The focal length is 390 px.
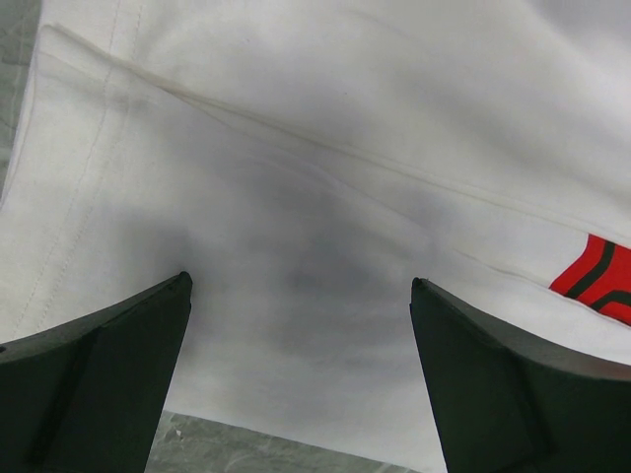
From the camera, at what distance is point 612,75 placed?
15.3 centimetres

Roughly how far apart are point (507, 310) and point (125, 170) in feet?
0.576

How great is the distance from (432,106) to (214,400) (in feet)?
0.511

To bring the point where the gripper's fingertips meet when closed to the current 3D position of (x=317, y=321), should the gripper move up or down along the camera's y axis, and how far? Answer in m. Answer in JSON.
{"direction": "down", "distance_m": 0.018}

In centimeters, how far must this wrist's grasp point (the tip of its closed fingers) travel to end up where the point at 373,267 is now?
3.5

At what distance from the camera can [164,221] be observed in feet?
0.475

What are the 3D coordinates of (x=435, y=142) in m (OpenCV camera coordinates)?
(0.047, -0.038, 0.151)

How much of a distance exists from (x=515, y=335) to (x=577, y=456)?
0.033m

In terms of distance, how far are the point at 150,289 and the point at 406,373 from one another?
125 millimetres

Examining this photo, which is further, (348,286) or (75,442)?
(348,286)

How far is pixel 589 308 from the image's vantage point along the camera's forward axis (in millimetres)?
189

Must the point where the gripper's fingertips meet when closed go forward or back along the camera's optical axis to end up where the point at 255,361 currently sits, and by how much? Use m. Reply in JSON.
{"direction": "forward", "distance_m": 0.021}

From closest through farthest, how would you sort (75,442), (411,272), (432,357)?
(75,442), (432,357), (411,272)

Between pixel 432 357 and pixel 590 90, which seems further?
pixel 590 90

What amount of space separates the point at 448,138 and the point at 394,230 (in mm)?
42

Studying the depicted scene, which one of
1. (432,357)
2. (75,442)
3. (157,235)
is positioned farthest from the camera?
(157,235)

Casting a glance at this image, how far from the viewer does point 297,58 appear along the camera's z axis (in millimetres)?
134

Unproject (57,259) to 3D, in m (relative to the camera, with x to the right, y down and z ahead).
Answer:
(-0.096, 0.008, 0.144)

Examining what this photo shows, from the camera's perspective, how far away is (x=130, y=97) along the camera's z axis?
130mm

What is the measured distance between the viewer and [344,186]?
15.1 centimetres

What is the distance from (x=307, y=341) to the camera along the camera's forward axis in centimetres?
17.1

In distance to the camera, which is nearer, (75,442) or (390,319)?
(75,442)

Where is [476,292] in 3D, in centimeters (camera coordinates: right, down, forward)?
(7.5, 2.4, 17.6)

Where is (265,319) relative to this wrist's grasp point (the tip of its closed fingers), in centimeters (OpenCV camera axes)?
(-1.5, 1.7, 1.5)

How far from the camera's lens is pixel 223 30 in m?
0.127

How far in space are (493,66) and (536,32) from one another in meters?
0.020

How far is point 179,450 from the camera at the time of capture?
0.594 ft
